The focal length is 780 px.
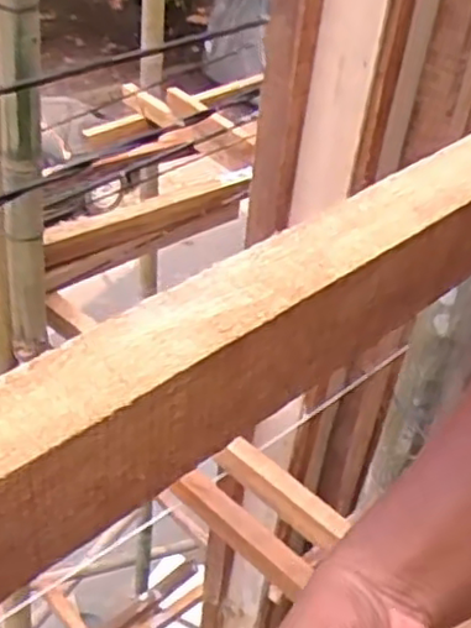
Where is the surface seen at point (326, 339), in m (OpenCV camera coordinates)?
(0.036, 0.010, 0.307)

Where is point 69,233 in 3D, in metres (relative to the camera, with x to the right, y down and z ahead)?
(-0.312, -0.152, 1.481)

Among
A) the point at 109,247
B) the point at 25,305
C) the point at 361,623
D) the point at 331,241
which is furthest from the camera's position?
the point at 109,247

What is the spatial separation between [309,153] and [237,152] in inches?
26.74

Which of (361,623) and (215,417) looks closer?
(215,417)

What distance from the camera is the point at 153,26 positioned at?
264.3 centimetres

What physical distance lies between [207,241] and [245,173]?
19.6 centimetres

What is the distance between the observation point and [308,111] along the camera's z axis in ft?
3.747

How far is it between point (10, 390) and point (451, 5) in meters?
1.080

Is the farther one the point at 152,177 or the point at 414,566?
the point at 152,177

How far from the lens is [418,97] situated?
1207 mm

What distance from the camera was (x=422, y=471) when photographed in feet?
1.332

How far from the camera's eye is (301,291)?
10.94 inches

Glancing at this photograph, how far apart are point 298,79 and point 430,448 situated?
77.8 cm

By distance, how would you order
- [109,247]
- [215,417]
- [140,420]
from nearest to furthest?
1. [140,420]
2. [215,417]
3. [109,247]

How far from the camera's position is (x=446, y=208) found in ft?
1.085

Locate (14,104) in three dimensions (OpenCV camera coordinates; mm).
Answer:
(-310, -294, 1106)

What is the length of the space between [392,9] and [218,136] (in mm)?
816

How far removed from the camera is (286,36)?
3.548 ft

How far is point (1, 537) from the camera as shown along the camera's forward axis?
0.723 feet

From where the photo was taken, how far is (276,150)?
1.192 metres

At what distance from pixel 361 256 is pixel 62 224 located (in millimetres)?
1232

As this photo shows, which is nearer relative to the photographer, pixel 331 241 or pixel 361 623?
pixel 331 241
